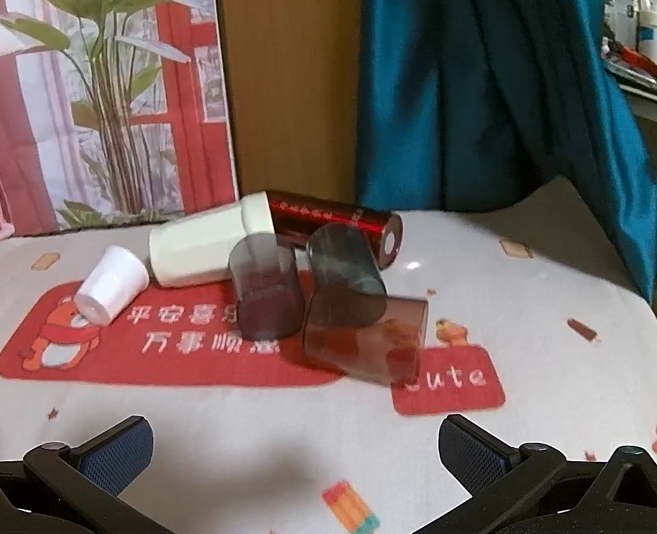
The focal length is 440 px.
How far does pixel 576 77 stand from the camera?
0.377 metres

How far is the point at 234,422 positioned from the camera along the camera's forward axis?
0.315 meters

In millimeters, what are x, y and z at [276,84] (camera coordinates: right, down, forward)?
(-79, -293, 662)

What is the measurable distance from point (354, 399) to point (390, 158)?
373mm

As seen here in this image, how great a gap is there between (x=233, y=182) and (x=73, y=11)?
1.510 feet

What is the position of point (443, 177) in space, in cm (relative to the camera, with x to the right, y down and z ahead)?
(16.7, -13.2, 61.9)

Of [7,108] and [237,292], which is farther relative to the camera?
[7,108]

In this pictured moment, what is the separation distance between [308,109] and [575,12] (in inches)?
16.64

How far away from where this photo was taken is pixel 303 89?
2.081 ft

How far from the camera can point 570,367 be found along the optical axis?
35.7 cm

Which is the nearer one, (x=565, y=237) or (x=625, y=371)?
(x=625, y=371)

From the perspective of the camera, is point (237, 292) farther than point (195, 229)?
No

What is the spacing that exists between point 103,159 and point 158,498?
2.228 ft

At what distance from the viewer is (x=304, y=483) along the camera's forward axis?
10.65 inches

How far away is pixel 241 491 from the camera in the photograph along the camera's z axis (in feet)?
0.867

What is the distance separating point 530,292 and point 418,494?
28.6 cm

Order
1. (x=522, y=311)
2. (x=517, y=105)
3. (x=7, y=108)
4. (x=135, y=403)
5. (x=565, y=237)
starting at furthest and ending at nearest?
(x=7, y=108) → (x=565, y=237) → (x=517, y=105) → (x=522, y=311) → (x=135, y=403)

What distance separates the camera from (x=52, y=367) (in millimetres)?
357

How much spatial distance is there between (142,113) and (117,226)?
246 millimetres

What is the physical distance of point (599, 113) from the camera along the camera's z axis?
0.371m

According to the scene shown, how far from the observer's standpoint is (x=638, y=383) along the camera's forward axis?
333 mm

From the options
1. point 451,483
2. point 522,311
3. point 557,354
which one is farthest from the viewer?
point 522,311

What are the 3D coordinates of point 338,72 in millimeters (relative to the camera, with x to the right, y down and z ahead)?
(17, -276, 583)
